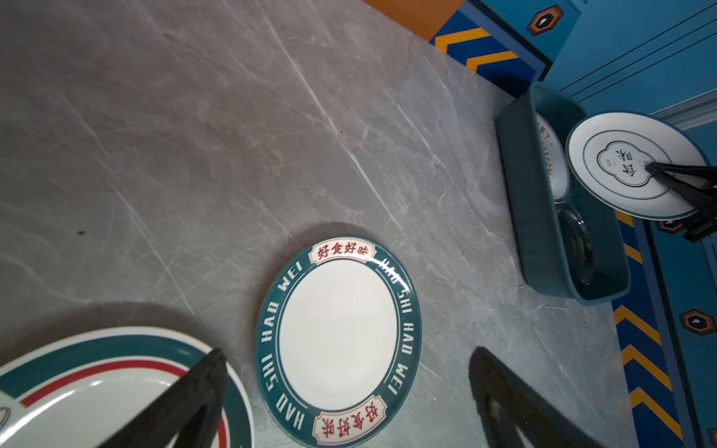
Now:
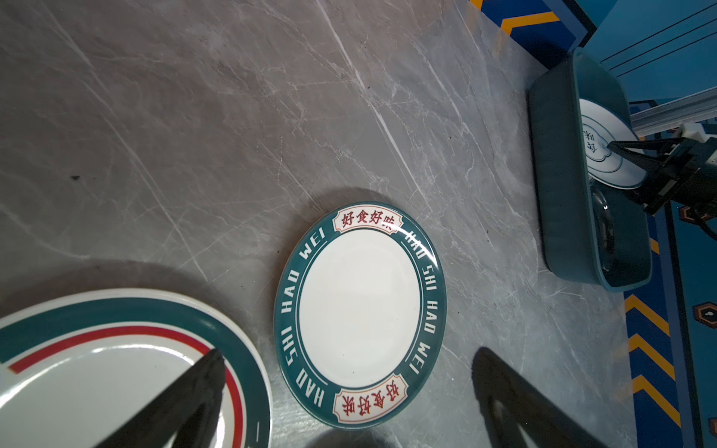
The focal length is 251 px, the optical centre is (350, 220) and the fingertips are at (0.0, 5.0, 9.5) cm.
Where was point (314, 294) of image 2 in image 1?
[293, 322]
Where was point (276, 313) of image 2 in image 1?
[257, 342]
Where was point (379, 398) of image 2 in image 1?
[358, 419]
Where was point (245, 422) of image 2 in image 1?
[229, 446]
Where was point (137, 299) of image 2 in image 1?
[132, 336]
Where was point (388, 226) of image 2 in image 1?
[362, 255]
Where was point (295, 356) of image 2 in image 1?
[275, 382]
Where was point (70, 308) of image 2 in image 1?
[74, 347]
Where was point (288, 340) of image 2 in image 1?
[268, 367]
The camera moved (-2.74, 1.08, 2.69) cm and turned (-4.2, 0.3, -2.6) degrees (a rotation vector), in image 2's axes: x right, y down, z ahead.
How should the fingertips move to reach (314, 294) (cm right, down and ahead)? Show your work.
Same point in image 1: (293, 322)
Lens distortion: small
With the camera's turn undone = (293, 322) rotated by (4.2, -0.3, 2.6) degrees = (289, 299)
Parallax in x = 289 - 314 = -25 px
Pixels from centre = 289 - 350 = -61 px
Depth = (focal length · move right - pixels from centre · move ahead) / parallax = (251 · (-2.74) - (-61) · 2.69) / (-25) = (-687.74 - (-164.09)) / (-25) = -523.65 / (-25) = 20.9 cm
Right of the camera ≈ -3.1 cm
Down from the camera ≈ 5.8 cm
Offset = (right, down, depth) - fingertips = (-3.1, 5.8, 20.9) - (0.0, 5.0, 9.5) = (-3.1, 0.8, 11.4) cm
If I closed now, would that point be between the fingertips? no
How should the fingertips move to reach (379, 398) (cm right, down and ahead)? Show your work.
Same point in image 1: (358, 419)
Lens distortion: small
With the camera's turn undone = (358, 419) rotated by (4.2, -0.3, 2.6) degrees = (348, 391)
Parallax in x = 348 - 379 = -31 px
Pixels from centre = 348 - 350 = -2 px
Depth = (focal length · move right - pixels from centre · move ahead) / parallax = (251 · (-2.74) - (-2) · 2.69) / (-31) = (-687.74 - (-5.38)) / (-31) = -682.36 / (-31) = 22.0 cm
Right of the camera ≈ 2.6 cm
Down from the camera ≈ 14.6 cm
Offset = (right, down, depth) - fingertips = (2.6, 14.6, 22.0) - (0.0, 5.0, 9.5) = (2.6, 9.6, 12.5) cm
If I closed now, would that point be between the fingertips? no
